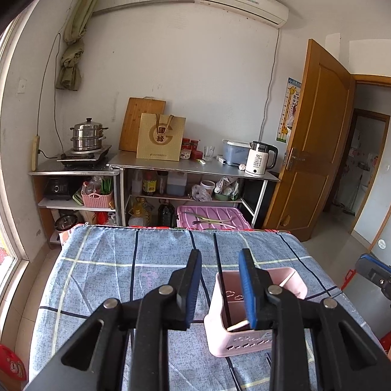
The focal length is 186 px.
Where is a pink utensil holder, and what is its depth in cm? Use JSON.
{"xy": [221, 340], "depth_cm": 22.3}
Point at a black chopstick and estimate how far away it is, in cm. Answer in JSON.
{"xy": [221, 280], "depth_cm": 25.5}
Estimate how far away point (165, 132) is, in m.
1.138
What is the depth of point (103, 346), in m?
0.041
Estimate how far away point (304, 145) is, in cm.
129.5
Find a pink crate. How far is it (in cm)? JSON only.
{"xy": [213, 218], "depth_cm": 142.4}
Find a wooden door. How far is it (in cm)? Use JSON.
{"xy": [312, 144], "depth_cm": 132.1}
